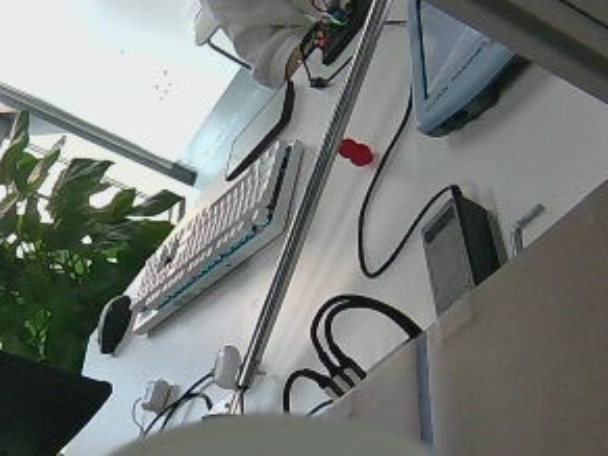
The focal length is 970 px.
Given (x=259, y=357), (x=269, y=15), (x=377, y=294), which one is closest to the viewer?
(x=377, y=294)

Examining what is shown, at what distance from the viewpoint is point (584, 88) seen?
46.5 centimetres

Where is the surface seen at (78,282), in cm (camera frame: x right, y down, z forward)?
(-69.1, 16.4, 291.5)

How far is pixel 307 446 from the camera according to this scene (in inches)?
5.35

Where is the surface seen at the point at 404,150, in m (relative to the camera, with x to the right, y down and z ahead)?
(0.093, -0.071, 0.935)

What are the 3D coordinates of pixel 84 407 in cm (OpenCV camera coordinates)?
(-23.3, 19.0, 100.3)

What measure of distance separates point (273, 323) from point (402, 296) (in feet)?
0.68

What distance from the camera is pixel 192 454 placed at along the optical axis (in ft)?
0.43

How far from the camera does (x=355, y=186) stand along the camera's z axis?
100.0 centimetres

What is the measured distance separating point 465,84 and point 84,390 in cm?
48.4

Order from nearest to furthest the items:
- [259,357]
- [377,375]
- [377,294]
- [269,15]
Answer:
[377,375] → [377,294] → [259,357] → [269,15]

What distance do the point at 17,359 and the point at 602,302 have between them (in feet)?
2.04

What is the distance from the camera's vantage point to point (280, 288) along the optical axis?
0.97 meters

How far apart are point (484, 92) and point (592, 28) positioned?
1.250 ft

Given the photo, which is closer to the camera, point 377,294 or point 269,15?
point 377,294

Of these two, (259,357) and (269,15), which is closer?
(259,357)

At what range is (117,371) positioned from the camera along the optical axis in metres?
1.50

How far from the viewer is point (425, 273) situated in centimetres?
81.0

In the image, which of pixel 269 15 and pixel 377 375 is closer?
pixel 377 375

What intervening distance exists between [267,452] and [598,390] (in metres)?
0.38

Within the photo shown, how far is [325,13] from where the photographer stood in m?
1.21

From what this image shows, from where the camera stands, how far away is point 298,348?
95.0 centimetres

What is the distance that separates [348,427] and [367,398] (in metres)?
0.53
